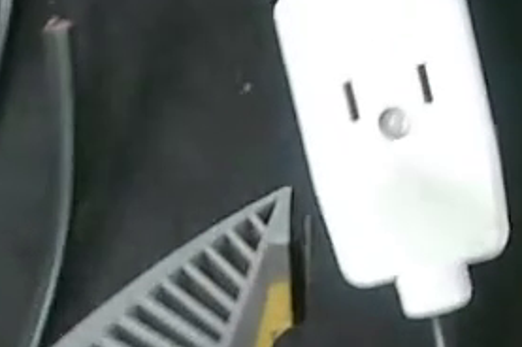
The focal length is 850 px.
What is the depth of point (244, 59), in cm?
15.3
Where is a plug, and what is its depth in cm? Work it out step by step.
Position in the image: (377, 46)
Opposite edges: (309, 162), (491, 119)
Size in pixels = sqrt((491 - 309)**2 + (162 - 119)**2) = 187 px
Real size ~ 3.0 cm
Distance from the camera = focal length * real size / size in pixels = 850 * 3.0 / 187 = 13.6 cm
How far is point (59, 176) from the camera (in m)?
0.157
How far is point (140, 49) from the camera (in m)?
0.155
